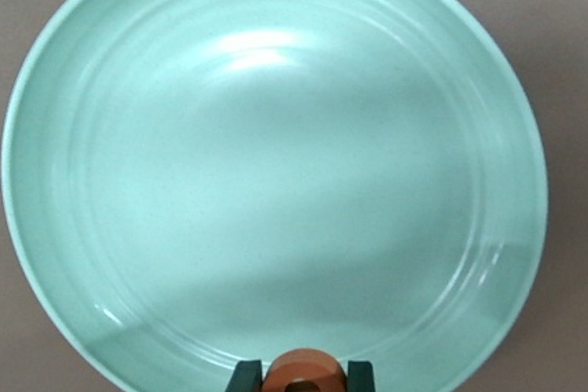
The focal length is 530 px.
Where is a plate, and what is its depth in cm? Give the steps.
Pixel: (272, 147)
Edge pixels: (1, 172), (543, 166)
Span in the image = √((543 − 1)² + (172 − 166)²) = 542 px
Actual span ≈ 19.0 cm
Distance = focal length × actual span ÷ span in the image = 530 × 19.0 ÷ 542 = 18.6 cm
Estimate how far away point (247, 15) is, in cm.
18.4
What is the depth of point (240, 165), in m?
0.20
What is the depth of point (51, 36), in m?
0.17
